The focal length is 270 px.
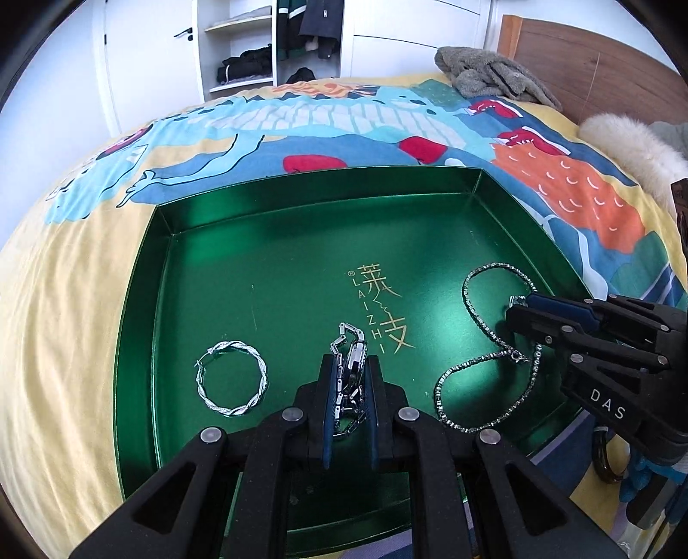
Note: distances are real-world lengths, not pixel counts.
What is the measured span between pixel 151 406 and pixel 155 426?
0.012 m

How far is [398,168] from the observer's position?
202 millimetres

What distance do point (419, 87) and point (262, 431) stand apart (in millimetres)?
904

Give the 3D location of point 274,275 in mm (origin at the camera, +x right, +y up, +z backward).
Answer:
(-48, 11, -164)

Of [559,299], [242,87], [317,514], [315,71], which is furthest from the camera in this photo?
[315,71]

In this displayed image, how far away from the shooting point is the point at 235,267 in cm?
16.5

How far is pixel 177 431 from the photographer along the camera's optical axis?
101mm

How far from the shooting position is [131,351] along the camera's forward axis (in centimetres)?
10.2

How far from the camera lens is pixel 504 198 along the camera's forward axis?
0.205 metres

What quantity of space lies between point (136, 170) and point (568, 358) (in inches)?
19.84

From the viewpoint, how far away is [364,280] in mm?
167

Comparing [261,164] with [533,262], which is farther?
[261,164]

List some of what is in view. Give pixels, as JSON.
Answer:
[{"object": "link bracelet", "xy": [349, 366]}]

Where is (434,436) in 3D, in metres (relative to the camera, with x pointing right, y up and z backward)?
(0.025, -0.042, -0.067)

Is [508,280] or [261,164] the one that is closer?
[508,280]

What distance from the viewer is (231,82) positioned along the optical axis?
96.7cm

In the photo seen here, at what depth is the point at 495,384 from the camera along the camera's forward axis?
12.9 centimetres

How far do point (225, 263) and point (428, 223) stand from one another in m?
0.159
